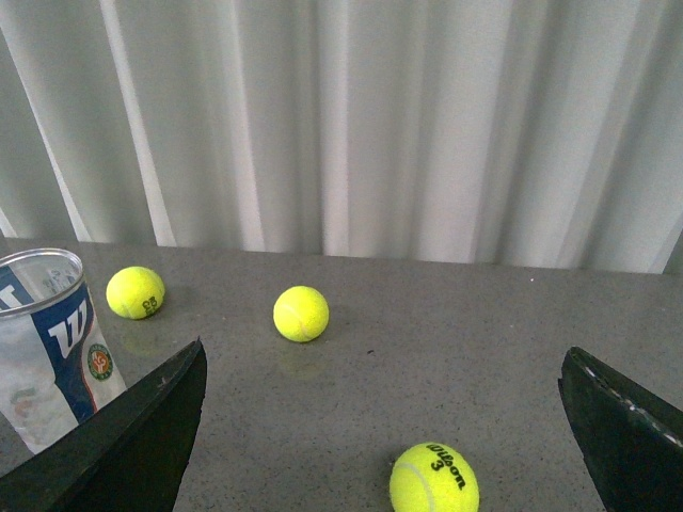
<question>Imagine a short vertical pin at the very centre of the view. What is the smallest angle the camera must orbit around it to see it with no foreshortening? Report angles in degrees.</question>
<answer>approximately 28°</answer>
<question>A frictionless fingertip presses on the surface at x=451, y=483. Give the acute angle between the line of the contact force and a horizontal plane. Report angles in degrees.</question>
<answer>approximately 75°</answer>
